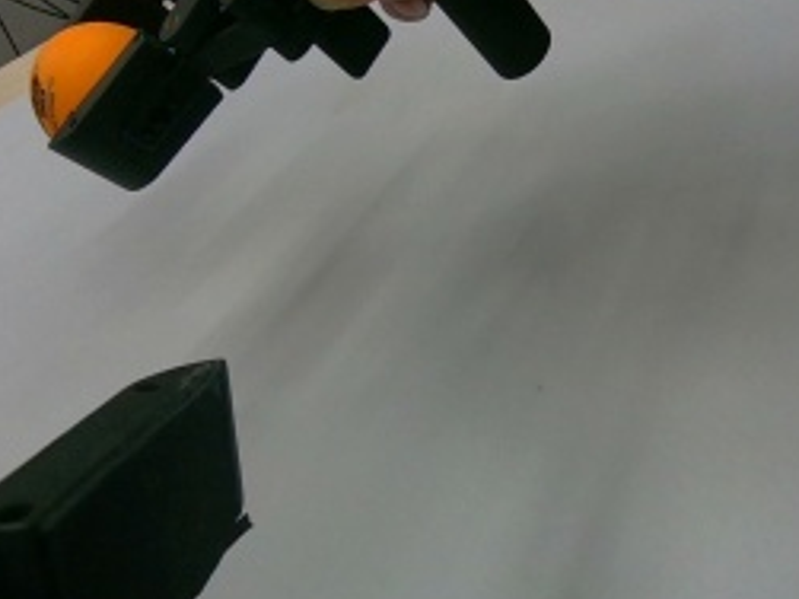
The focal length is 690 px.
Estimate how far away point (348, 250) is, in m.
0.289
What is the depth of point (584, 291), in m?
0.263
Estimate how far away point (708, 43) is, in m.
0.390
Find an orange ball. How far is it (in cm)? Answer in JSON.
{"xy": [74, 55], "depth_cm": 18.1}
